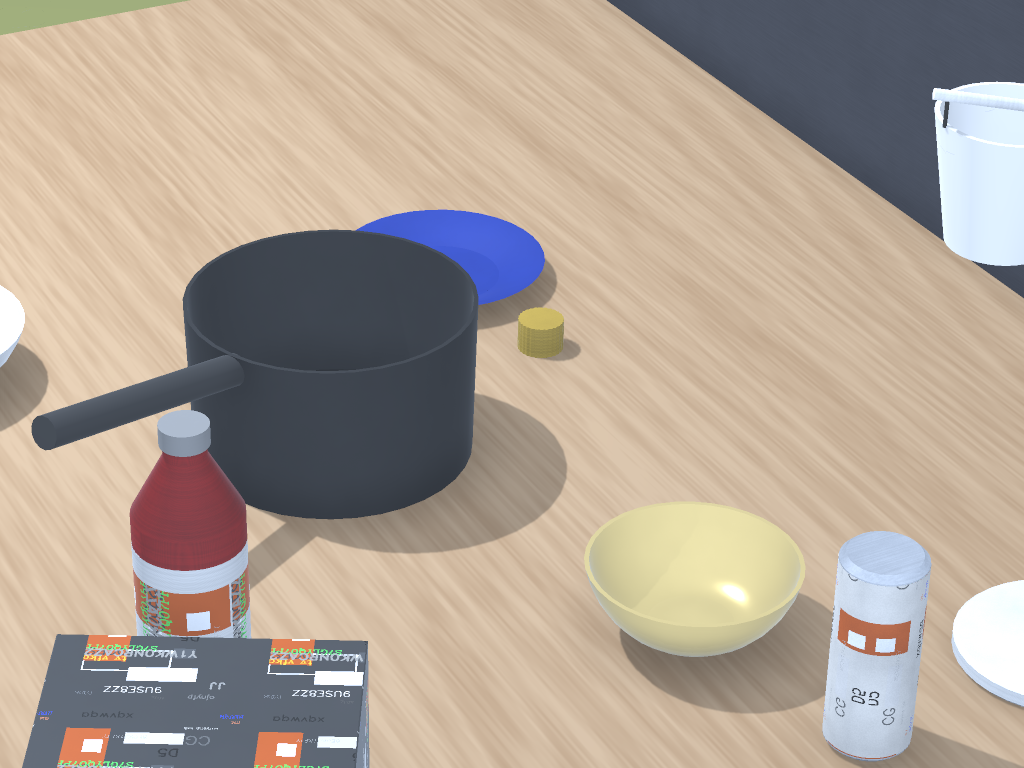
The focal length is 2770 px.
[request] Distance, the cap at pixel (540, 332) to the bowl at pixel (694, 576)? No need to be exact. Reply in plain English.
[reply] The estimated distance from the bowl at pixel (694, 576) to the cap at pixel (540, 332) is 31 cm.
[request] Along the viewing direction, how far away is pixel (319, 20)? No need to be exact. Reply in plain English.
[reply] The range from the camera to pixel (319, 20) is 256 cm.
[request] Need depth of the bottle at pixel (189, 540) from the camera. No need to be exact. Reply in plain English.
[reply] The camera sees the bottle at pixel (189, 540) at a depth of 158 cm.
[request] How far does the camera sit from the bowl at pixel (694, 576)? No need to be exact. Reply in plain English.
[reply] The bowl at pixel (694, 576) lies at roughly 178 cm from the camera.
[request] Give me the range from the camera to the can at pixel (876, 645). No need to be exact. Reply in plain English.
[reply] The can at pixel (876, 645) lies at roughly 159 cm from the camera.
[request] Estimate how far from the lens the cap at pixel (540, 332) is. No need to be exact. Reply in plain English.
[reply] In camera coordinates, the cap at pixel (540, 332) has a depth of 203 cm.
